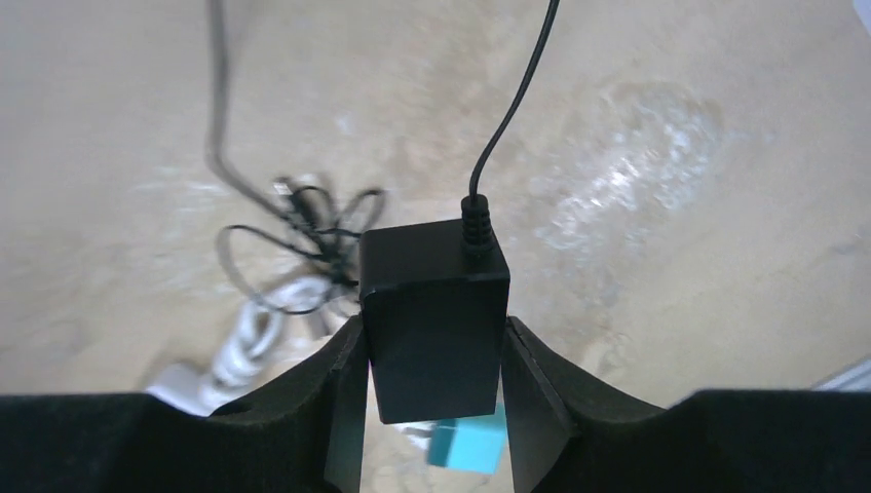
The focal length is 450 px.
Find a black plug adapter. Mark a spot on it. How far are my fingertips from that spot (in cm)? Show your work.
Where the fingertips would meet: pixel (437, 331), depth ≈ 14.8 cm
Black plug adapter: pixel (433, 281), depth ≈ 12.0 cm
Forward = object depth - fingertip depth = 12.0 - 14.8 = -2.8 cm
Right of the fingertips ≈ -0.1 cm
Down from the fingertips ≈ -1.8 cm
Total distance = √(forward² + right² + down²) = √((-2.8)² + (-0.1)² + (-1.8)²) = 3.3 cm
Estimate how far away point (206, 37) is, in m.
0.23
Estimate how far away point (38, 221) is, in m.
0.27
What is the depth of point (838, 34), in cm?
21.0
